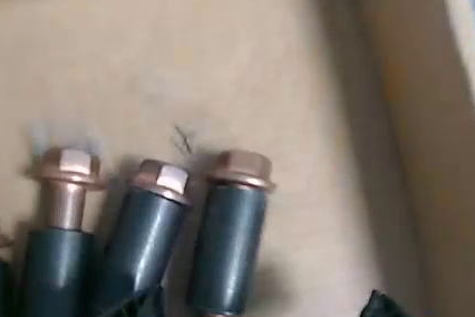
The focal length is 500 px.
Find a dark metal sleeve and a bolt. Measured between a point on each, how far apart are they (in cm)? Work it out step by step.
Dark metal sleeve: at (233, 213), depth ≈ 14.4 cm
Bolt: at (67, 173), depth ≈ 14.5 cm
Gap across the image ≈ 4.9 cm
Depth gap = 14.5 - 14.4 = 0.1 cm
Distance = sqrt(gap across the image^2 + depth gap^2) = sqrt(4.9^2 + 0.1^2) = 4.9 cm
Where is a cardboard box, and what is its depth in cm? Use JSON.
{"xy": [330, 59], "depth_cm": 17.1}
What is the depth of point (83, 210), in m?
0.150
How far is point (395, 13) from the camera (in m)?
0.152
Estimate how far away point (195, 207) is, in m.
0.159
